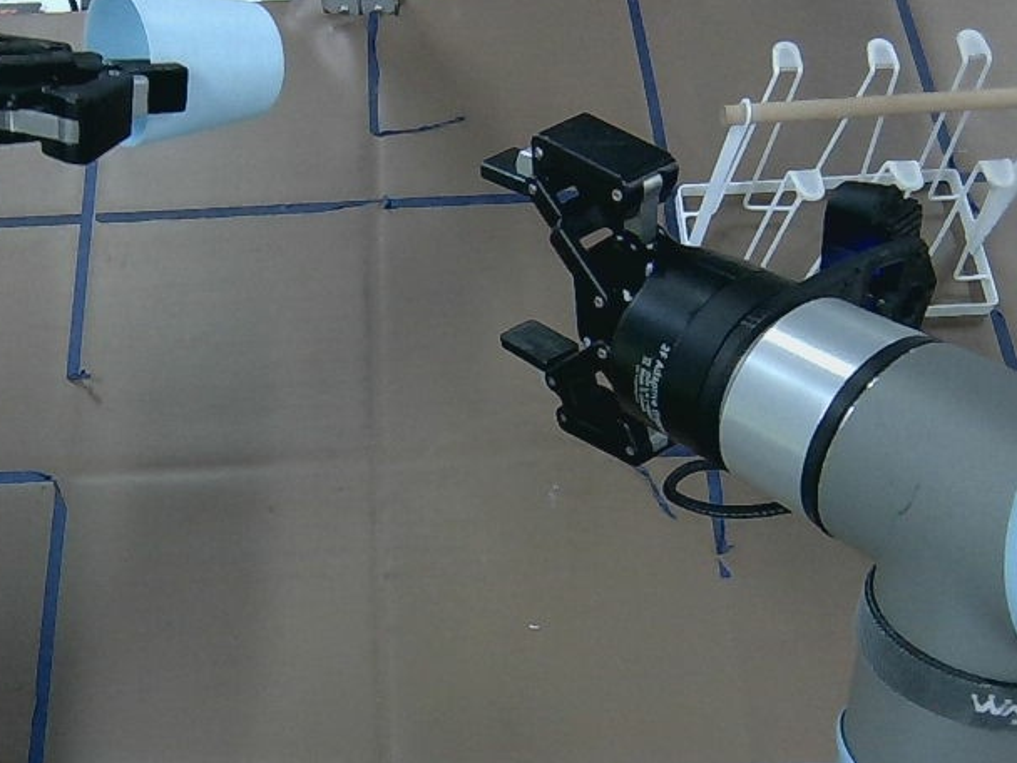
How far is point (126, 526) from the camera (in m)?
0.873
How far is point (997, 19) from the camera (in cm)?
103.3
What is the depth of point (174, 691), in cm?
82.5
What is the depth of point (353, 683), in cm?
81.5
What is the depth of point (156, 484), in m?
0.888
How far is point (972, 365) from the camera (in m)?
0.370
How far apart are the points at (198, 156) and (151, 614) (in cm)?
41.6
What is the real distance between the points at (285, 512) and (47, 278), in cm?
29.8
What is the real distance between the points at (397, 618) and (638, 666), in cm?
17.1
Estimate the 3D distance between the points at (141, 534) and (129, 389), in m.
0.127
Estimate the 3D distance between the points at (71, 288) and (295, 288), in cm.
18.7
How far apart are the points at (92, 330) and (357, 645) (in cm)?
34.1
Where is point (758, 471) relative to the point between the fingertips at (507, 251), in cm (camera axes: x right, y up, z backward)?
6.9, -10.8, 15.2
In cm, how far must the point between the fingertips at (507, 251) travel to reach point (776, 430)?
20.5
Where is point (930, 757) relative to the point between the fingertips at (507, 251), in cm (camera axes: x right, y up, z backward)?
12.0, -20.4, 17.3
